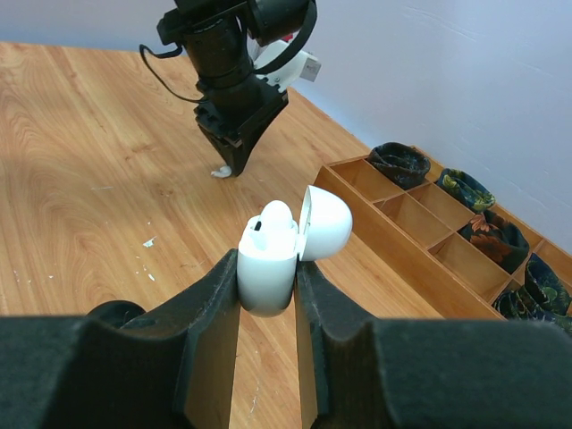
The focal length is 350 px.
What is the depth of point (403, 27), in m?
0.621
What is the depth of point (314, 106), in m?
0.764
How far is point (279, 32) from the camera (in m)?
0.323
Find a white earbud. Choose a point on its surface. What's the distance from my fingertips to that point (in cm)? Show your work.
Where the fingertips would meet: at (268, 258), depth ≈ 14.9 cm
White earbud: at (271, 246), depth ≈ 12.1 cm
Forward = object depth − fingertip depth = 12.1 − 14.9 = -2.8 cm
Right of the fingertips ≈ 0.2 cm
Down from the fingertips ≈ -0.8 cm
Distance = √(forward² + right² + down²) = √((-2.8)² + 0.2² + (-0.8)²) = 2.9 cm
